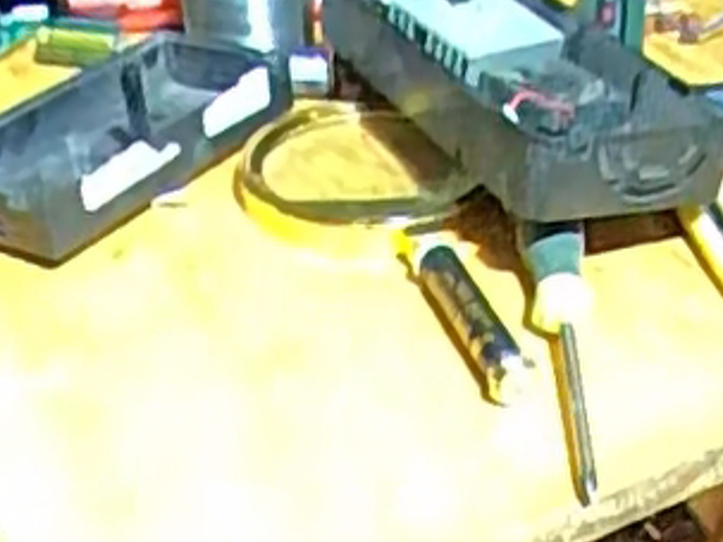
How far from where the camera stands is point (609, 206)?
427mm

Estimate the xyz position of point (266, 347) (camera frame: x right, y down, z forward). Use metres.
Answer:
(-0.029, 0.023, 0.431)

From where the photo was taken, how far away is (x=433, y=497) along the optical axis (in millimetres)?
363

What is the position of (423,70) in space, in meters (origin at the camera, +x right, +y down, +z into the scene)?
(0.022, -0.070, 0.492)

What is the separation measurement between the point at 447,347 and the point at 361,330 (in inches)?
1.15

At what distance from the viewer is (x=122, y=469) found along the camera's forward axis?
1.281 ft

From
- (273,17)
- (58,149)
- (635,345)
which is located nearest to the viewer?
(635,345)

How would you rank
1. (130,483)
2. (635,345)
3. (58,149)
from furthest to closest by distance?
1. (58,149)
2. (635,345)
3. (130,483)

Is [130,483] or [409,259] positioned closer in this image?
[130,483]

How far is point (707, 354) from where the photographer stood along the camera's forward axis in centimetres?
42.2

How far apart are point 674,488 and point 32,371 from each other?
19.0 cm

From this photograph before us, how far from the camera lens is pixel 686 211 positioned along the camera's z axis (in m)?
0.45

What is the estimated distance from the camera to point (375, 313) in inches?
17.13

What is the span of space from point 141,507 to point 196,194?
14.8 centimetres

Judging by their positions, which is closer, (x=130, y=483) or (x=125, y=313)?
(x=130, y=483)

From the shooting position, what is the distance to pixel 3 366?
423mm

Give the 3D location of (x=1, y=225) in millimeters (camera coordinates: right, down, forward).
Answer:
(-113, -14, 460)

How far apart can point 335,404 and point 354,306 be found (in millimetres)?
50

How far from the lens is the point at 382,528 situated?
0.35m

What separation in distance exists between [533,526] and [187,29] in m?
0.27

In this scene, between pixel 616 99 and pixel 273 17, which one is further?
pixel 273 17

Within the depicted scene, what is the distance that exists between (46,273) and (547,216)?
0.16 meters

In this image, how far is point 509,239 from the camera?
17.72 inches
